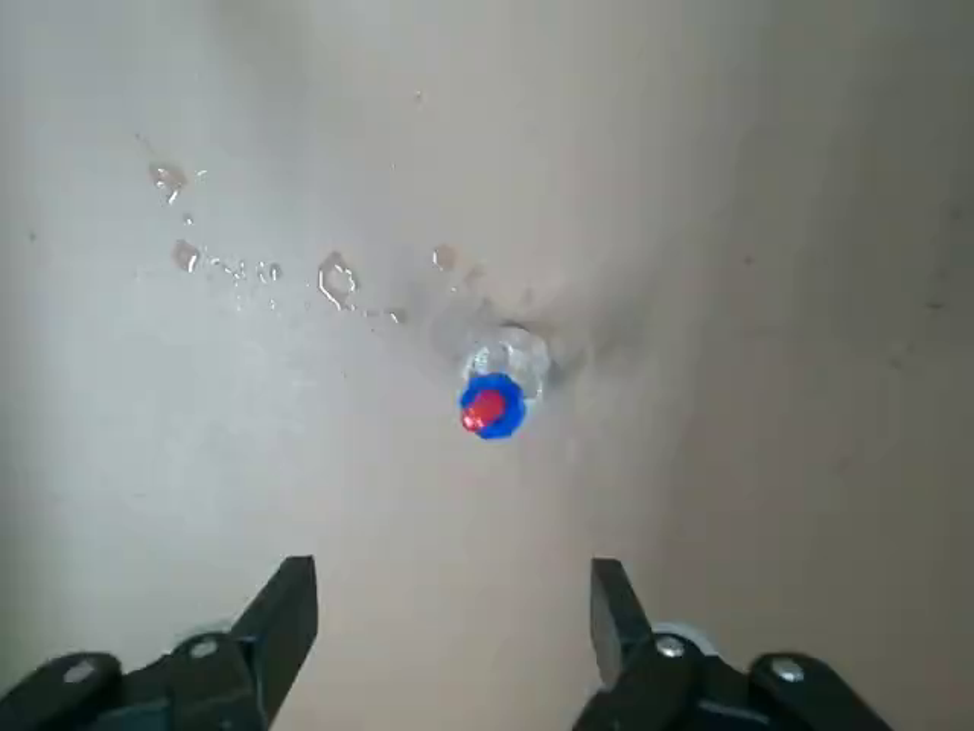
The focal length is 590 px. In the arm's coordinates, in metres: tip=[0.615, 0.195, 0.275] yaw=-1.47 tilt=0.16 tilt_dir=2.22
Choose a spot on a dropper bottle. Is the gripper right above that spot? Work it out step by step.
Dropper bottle: pixel (498, 393)
Where the gripper would land: (516, 409)
Gap right in the image ≈ -0.009 m
Gap up in the image ≈ 0.009 m
Image right, in the arm's axes = (cos(yaw), sin(yaw)) = (cos(-1.47), sin(-1.47)) = (0.101, -0.995)
Image up, in the arm's axes = (-sin(yaw), cos(yaw)) = (0.995, 0.101)
Move = gap right × image right + gap up × image up = -0.009 × (0.101, -0.995) + 0.009 × (0.995, 0.101) = (0.008, 0.010) m
Target = tip + move = (0.615, 0.195) + (0.008, 0.010) = (0.623, 0.205) m
Length of the move = √(0.008² + 0.010²) = 0.013 m
Lined up (within 0.02 m)? 0.013 < 0.02, so yes
